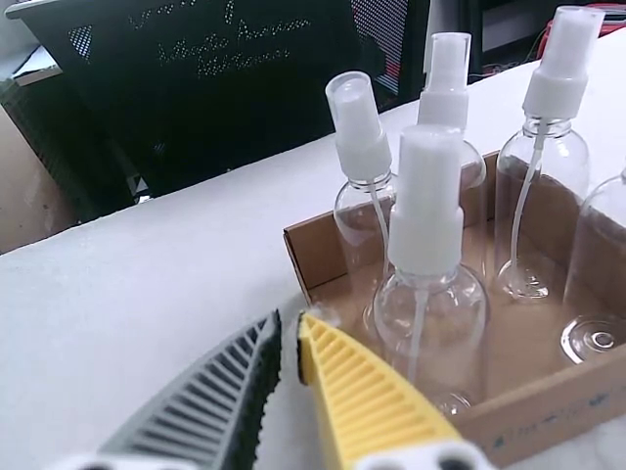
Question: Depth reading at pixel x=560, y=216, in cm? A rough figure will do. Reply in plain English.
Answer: Judging by eye, pixel x=560, y=216 is 22 cm from the camera.

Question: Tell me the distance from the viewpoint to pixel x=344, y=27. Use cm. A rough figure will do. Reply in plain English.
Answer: Pixel x=344, y=27 is at a depth of 48 cm.

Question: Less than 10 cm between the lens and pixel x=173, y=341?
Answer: no

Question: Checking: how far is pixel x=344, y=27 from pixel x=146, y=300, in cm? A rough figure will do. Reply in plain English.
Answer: The distance of pixel x=344, y=27 from pixel x=146, y=300 is about 36 cm.

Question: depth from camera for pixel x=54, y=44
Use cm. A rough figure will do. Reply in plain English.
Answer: In camera coordinates, pixel x=54, y=44 has a depth of 39 cm.

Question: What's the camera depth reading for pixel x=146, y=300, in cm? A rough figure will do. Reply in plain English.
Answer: Pixel x=146, y=300 is at a depth of 29 cm.

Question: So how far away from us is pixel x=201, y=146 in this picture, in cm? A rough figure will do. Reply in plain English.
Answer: Pixel x=201, y=146 is at a depth of 50 cm.

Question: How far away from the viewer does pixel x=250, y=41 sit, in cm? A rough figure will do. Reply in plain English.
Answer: Seen from the camera, pixel x=250, y=41 lies at a depth of 45 cm.

